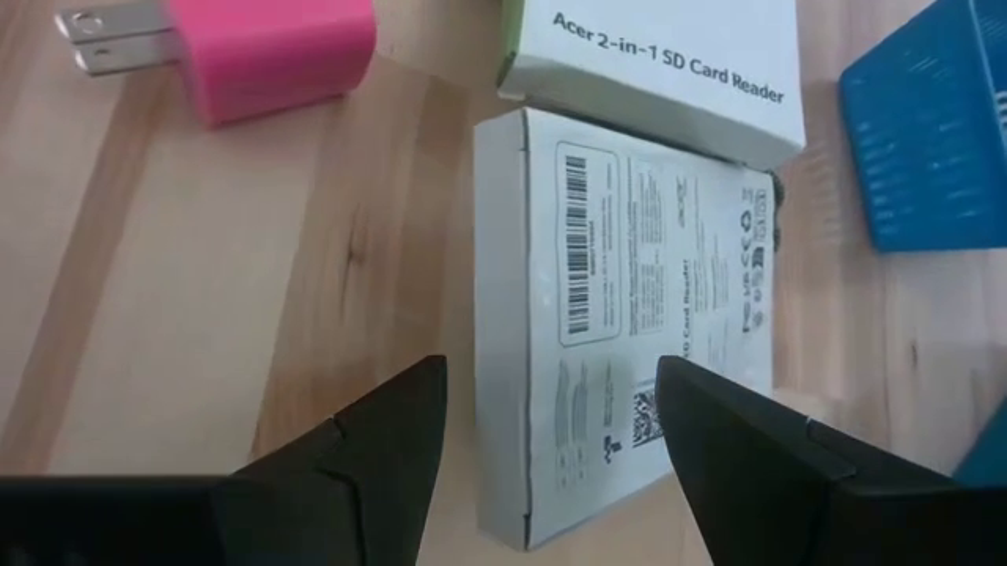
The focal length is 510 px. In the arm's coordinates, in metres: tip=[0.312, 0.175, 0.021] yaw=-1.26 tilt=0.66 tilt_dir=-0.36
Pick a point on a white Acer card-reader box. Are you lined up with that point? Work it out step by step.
White Acer card-reader box: at (631, 315)
Where the gripper would land if it went straight down: (553, 373)
Offset right in the picture ≈ 0.018 m
Offset up in the picture ≈ 0.013 m
Picture right, in the arm's axes = (cos(yaw), sin(yaw)) = (cos(-1.26), sin(-1.26)) = (0.306, -0.952)
Picture up, in the arm's axes = (-sin(yaw), cos(yaw)) = (0.952, 0.306)
Move = offset right × picture right + offset up × picture up = 0.018 × (0.306, -0.952) + 0.013 × (0.952, 0.306) = (0.018, -0.013) m
Target = tip + move = (0.312, 0.175) + (0.018, -0.013) = (0.330, 0.162) m
Length of the move = √(0.018² + (-0.013)²) = 0.022 m
Lined up (within 0.02 m)? 0.022 ≥ 0.02, so no
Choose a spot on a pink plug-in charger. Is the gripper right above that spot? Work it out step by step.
Pink plug-in charger: at (258, 57)
Where the gripper would land if it went straight down: (553, 373)
Offset right in the picture ≈ -0.062 m
Offset up in the picture ≈ 0.063 m
Picture right, in the arm's axes = (cos(yaw), sin(yaw)) = (cos(-1.26), sin(-1.26)) = (0.306, -0.952)
Picture up, in the arm's axes = (-sin(yaw), cos(yaw)) = (0.952, 0.306)
Move = offset right × picture right + offset up × picture up = -0.062 × (0.306, -0.952) + 0.063 × (0.952, 0.306) = (0.041, 0.078) m
Target = tip + move = (0.312, 0.175) + (0.041, 0.078) = (0.353, 0.253) m
Length of the move = √(0.041² + 0.078²) = 0.088 m
Lined up (within 0.02 m)? 0.088 ≥ 0.02, so no
